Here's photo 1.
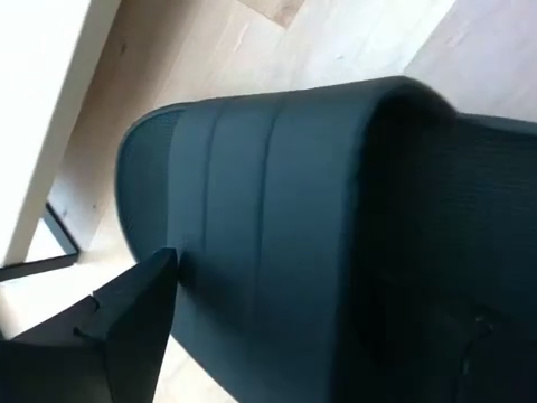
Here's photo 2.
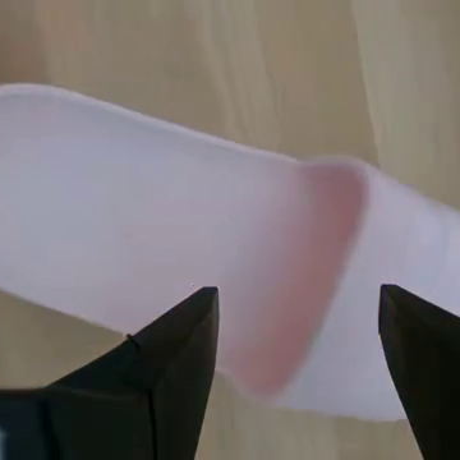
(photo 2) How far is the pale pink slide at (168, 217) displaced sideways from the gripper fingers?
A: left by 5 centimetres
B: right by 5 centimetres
A
